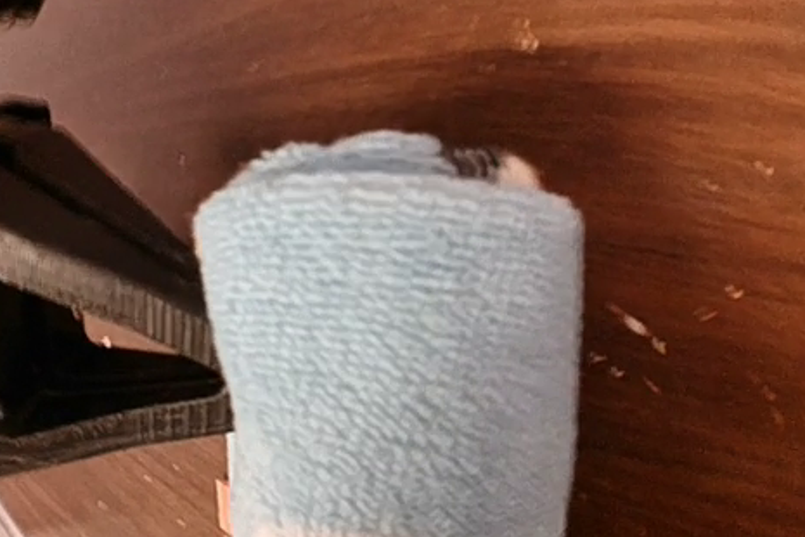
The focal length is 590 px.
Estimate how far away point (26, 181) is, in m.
0.09
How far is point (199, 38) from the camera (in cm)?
14.7
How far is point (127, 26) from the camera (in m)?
0.17
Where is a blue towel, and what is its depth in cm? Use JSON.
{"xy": [393, 297], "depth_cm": 6.5}
